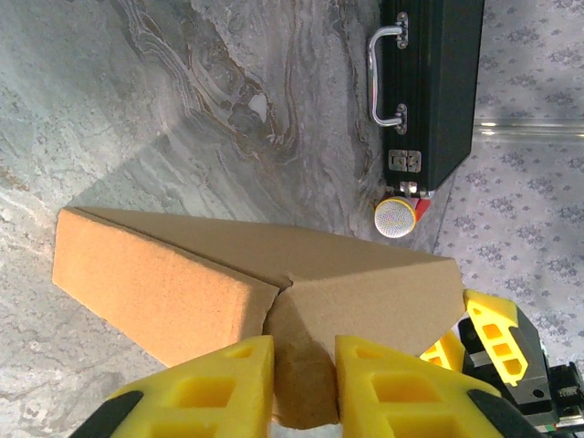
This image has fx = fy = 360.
Estimate how far the cardboard located at (189, 286) sits to the left or right of the gripper tips. (in centimetres) Round it. Reply in plain English.
Looks like 4 cm to the left.
what correction lines the end effector up with the black case located at (429, 75)? horizontal and vertical
(in centimetres) Round it. Reply in plain English.
Move the gripper 14 cm to the right and 5 cm up.
Give me the in-plane correction for aiming the gripper at the metal handle located at (398, 31). (in centimetres) Round it. Reply in plain English.
The offset is 10 cm to the right and 9 cm up.
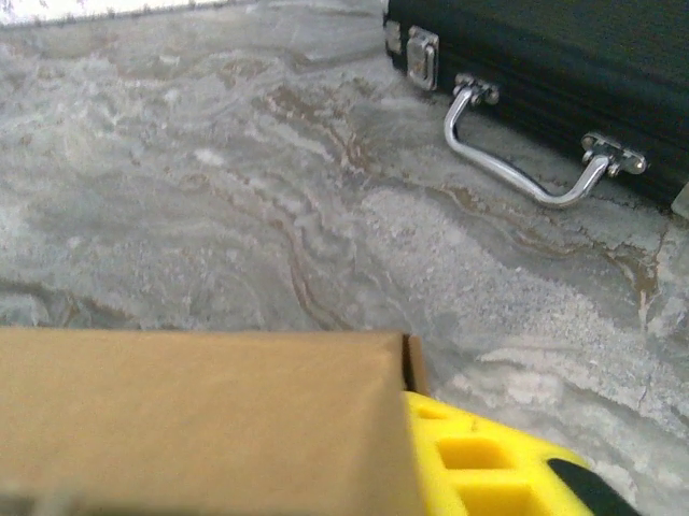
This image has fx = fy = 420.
Estimate how far the metal handle located at (606, 156) sits to the left or right of the gripper tips. (in centimetres) Round it. Reply in plain English.
Looks like 14 cm to the right.
what correction lines the end effector up with the black case located at (577, 67)? horizontal and vertical
(in centimetres) Round it. Reply in plain English.
Move the gripper 12 cm to the right and 7 cm up.
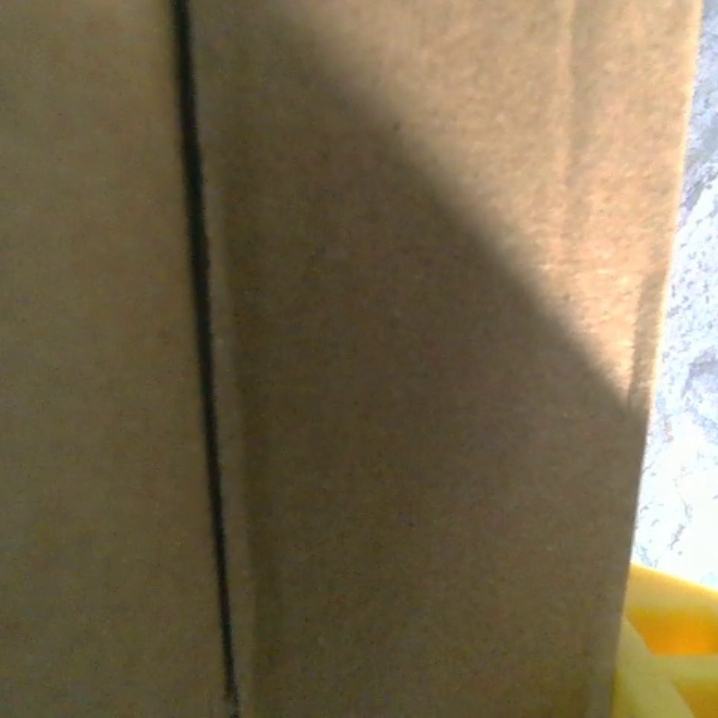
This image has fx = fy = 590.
what correction lines the end effector up with the cardboard located at (443, 178)? horizontal and vertical
(in centimetres) Round it. Reply in plain English.
Move the gripper 0 cm to the right and 6 cm up.
